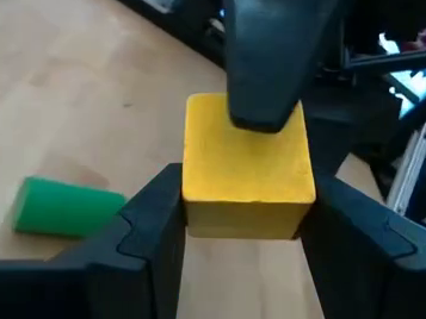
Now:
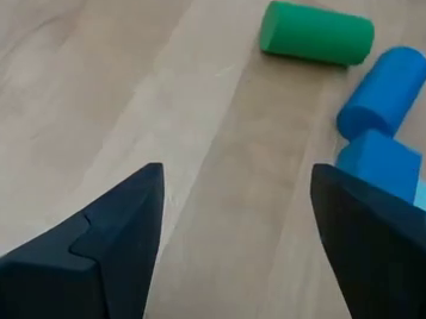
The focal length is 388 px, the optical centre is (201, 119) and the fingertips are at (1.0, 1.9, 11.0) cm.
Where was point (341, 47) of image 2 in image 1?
[92, 220]
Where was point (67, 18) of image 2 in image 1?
out of view
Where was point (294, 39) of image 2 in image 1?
[44, 215]
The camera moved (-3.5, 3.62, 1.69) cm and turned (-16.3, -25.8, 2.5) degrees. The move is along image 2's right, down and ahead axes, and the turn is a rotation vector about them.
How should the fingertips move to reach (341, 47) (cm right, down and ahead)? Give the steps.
In image 1: (92, 220)
Lens distortion: small
With the camera's turn undone = (92, 220) rotated by (16.3, 25.8, -2.5) degrees = (274, 105)
Disparity in x = 274 − 341 = -67 px
Pixels from centre = 274 − 201 = 73 px
Depth = (focal length × move right − pixels from centre × move ahead) ÷ disparity = (388 × (-3.5) − 73 × 1.69) ÷ (-67) = (-1358 − 123.37) ÷ (-67) = -1481.37 ÷ (-67) = 22.1 cm
Right of the camera ≈ 8.1 cm
Down from the camera ≈ -4.2 cm
Offset = (right, down, depth) − fingertips = (8.1, -4.2, 22.1) − (1.0, 1.9, 11.0) = (7.1, -6.1, 11.1) cm
Would closing now pinch that exact spot? no
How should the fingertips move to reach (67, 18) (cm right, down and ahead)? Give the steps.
In image 1: out of view, so can't triangulate
Estimated depth ≈ 21.5 cm
Right of the camera = (x − centre x) × depth ÷ focal length = (67 − 201) × 21.5 ÷ 388 = -7.4 cm
Down from the camera = (y − centre y) × depth ÷ focal length = (18 − 119) × 21.5 ÷ 388 = -5.6 cm
Offset = (right, down, depth) − fingertips = (-7.4, -5.6, 21.5) − (1.0, 1.9, 11.0) = (-8.4, -7.5, 10.5) cm
Would closing now pinch that exact spot? no
